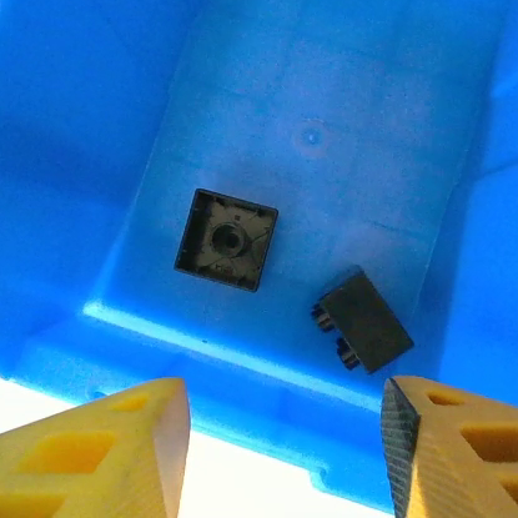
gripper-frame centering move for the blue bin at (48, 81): left by 6.1 centimetres, up by 4.9 centimetres
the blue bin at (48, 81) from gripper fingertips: 9.8 centimetres
